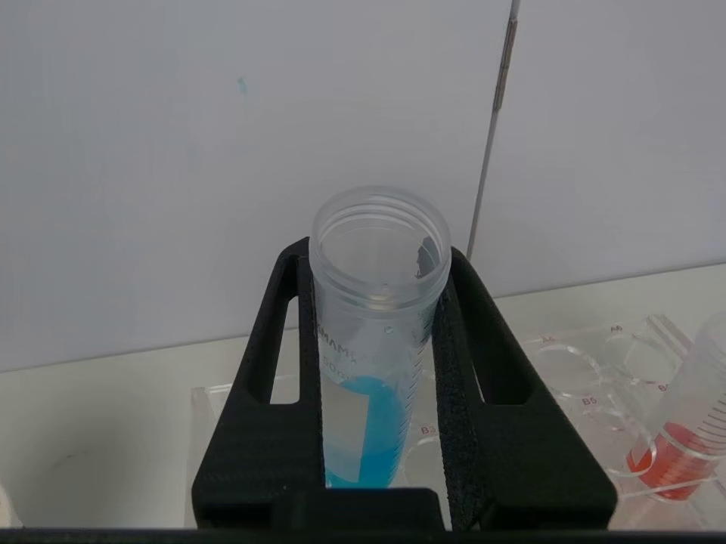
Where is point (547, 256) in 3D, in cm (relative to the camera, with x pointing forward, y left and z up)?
(36.5, -13.4, 1.1)

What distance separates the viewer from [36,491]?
26.4cm

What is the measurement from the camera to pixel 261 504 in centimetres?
6.3

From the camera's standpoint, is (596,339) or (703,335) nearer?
(703,335)

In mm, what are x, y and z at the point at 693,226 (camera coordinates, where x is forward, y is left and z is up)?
(386, -250, 35)

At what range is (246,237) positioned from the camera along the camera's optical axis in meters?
0.289

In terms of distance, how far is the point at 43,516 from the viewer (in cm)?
25.8

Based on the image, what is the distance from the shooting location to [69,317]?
0.983 feet

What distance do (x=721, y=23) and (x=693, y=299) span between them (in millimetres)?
208

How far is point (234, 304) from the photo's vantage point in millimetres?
323

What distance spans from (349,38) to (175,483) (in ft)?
0.856

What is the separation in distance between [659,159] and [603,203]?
0.139ft

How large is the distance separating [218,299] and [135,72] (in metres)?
0.150

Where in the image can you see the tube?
[370, 363]

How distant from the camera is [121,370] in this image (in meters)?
0.326

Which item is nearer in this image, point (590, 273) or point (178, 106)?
point (178, 106)

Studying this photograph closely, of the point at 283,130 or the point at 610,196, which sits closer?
the point at 283,130

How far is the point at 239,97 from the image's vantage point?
0.236m
